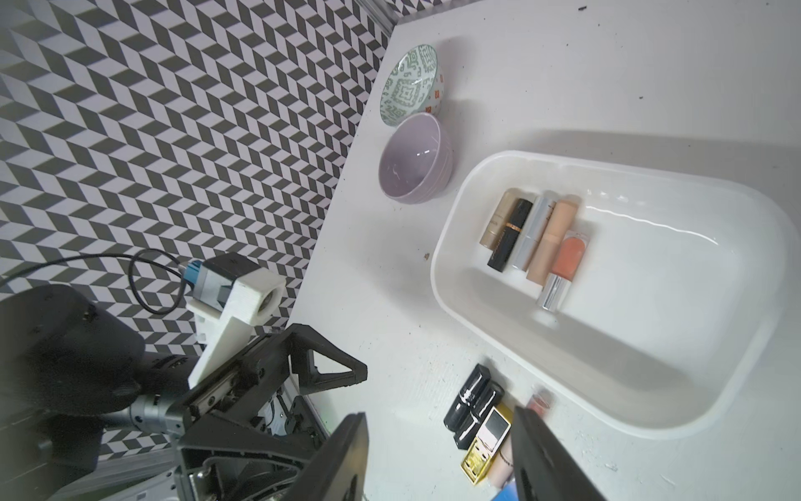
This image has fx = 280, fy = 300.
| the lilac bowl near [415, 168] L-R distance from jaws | left 1.0 centimeters |
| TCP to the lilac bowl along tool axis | 37.7 centimeters |
